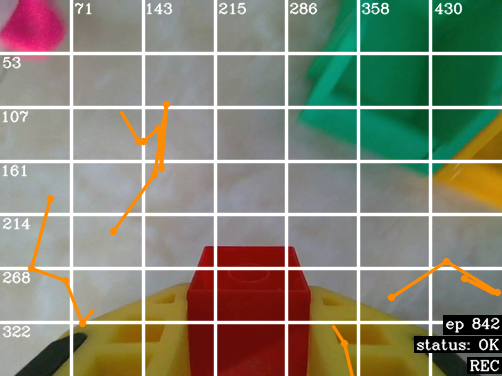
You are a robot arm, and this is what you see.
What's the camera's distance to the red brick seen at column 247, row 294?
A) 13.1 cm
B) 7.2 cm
B
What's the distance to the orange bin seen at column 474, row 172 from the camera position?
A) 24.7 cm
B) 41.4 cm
A
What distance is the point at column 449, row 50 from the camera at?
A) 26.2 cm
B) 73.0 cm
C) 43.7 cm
A
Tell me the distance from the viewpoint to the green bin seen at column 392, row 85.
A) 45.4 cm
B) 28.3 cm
B
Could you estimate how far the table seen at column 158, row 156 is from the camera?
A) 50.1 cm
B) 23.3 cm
B
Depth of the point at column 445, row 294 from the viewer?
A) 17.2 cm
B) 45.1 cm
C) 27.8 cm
C
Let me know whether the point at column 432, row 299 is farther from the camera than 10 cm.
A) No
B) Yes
B
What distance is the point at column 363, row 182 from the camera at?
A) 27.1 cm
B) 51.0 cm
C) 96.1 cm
A
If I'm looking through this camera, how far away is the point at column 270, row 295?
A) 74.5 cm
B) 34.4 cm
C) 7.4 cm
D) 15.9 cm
C
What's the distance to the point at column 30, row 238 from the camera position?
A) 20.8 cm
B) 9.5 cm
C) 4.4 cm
A
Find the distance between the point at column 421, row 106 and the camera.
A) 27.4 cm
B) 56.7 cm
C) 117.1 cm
A
